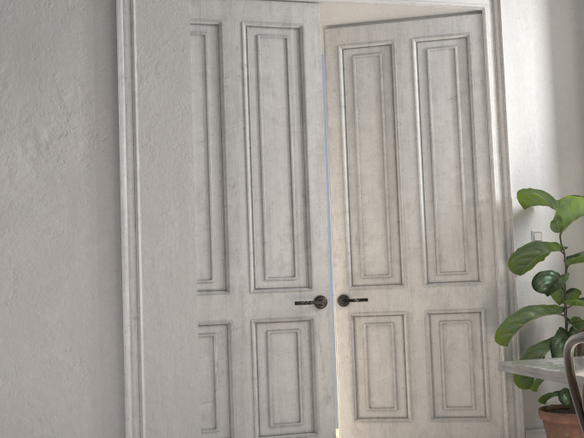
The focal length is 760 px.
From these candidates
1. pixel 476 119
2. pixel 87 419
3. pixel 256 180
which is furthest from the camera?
pixel 476 119

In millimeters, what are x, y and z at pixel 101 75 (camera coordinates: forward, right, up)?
(4403, -1079, 811)

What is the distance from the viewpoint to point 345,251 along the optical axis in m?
4.94

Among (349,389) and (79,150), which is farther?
(349,389)

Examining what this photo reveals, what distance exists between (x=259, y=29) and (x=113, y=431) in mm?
2485

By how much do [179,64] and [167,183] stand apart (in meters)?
0.70

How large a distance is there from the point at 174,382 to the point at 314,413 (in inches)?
33.0

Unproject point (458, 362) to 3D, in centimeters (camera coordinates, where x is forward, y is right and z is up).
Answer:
(474, 106, -91)

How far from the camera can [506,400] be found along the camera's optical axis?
182 inches

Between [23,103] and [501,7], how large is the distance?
296 centimetres

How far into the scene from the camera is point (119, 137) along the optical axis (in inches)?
171

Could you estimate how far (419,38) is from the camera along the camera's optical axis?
495 centimetres

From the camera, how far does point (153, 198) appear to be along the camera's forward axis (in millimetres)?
4381

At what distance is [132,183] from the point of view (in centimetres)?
436

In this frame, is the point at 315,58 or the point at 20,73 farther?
the point at 315,58

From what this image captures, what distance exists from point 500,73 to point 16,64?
2.90 metres

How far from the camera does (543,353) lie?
175 inches

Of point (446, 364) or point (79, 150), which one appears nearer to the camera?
point (79, 150)

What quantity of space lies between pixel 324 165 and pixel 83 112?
1.42m

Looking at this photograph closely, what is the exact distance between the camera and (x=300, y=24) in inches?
184

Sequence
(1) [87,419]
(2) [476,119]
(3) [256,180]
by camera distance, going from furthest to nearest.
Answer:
(2) [476,119]
(3) [256,180]
(1) [87,419]

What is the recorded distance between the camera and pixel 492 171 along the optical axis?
4761 mm

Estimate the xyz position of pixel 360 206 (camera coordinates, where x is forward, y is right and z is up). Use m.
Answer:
(4.96, 0.45, 0.08)
